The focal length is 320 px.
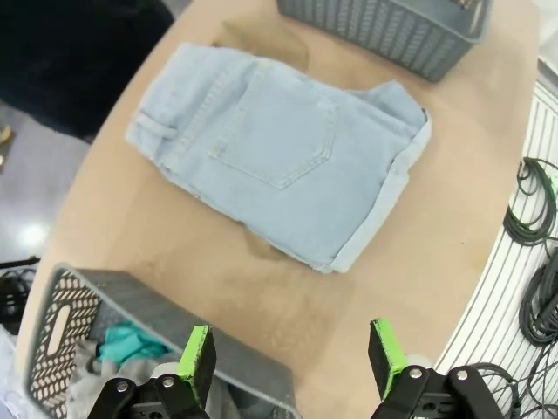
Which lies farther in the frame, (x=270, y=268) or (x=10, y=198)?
(x=10, y=198)

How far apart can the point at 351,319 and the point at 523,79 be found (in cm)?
51.4

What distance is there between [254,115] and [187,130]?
7.6 cm

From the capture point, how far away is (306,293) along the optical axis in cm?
38.6

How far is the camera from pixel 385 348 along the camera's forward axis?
107mm

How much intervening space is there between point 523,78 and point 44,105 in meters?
0.821

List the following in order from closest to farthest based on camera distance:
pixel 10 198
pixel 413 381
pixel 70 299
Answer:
pixel 413 381 < pixel 70 299 < pixel 10 198

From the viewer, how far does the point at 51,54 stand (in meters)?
0.324

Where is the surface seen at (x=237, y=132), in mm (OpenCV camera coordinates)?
(-43, -90, 339)

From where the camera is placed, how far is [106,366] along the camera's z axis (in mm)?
308

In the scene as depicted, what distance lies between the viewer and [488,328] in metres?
0.503

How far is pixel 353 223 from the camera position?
34.1cm

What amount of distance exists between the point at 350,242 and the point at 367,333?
0.444 ft

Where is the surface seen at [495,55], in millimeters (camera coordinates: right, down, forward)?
(383, -278, 410)

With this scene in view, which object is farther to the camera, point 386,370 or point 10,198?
point 10,198

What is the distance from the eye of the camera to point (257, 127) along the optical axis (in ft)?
1.116

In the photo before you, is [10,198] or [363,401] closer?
[363,401]

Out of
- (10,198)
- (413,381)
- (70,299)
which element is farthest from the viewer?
(10,198)

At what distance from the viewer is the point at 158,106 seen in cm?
32.8

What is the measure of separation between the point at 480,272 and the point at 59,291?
0.543 meters

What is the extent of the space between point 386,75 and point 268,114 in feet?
0.648

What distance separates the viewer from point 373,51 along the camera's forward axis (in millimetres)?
402

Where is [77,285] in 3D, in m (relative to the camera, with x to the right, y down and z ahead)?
(-0.234, 0.083, 0.314)
